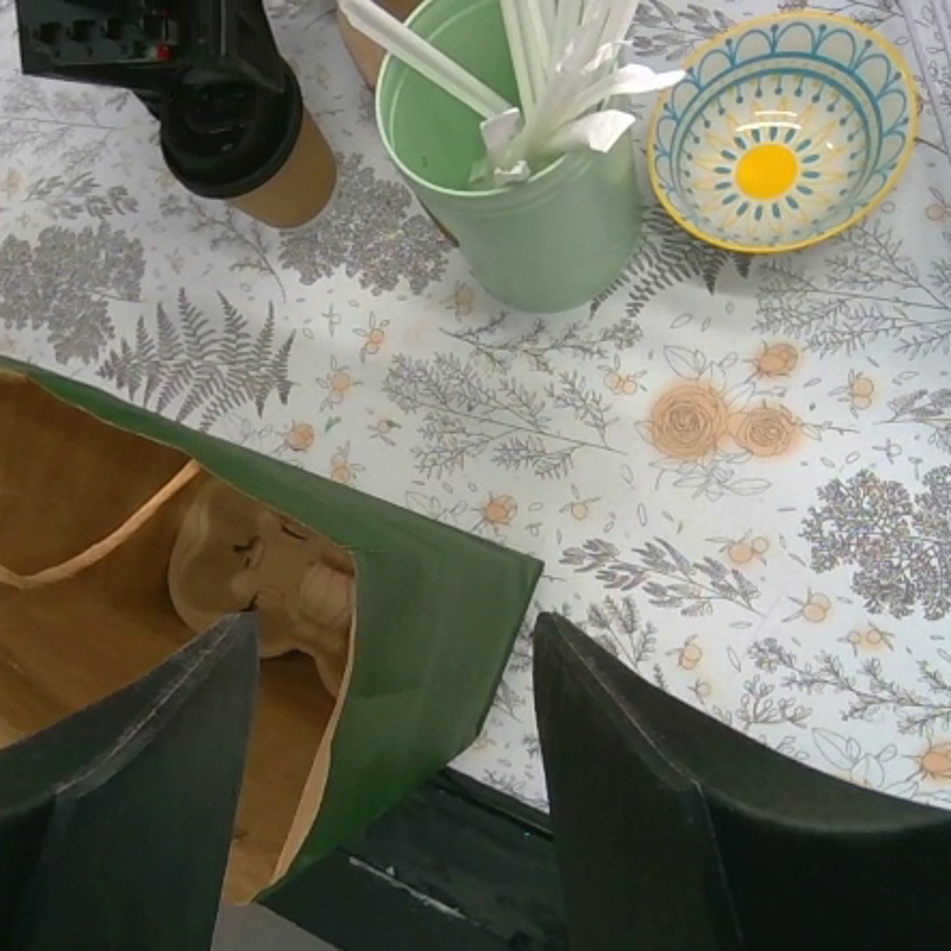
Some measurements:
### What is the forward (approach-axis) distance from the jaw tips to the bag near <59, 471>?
19.7 centimetres.

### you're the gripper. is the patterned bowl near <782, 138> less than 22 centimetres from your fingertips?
No.

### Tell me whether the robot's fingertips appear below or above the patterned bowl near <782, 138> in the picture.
Below.

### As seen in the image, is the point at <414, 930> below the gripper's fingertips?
Yes.

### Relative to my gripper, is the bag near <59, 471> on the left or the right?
Left.

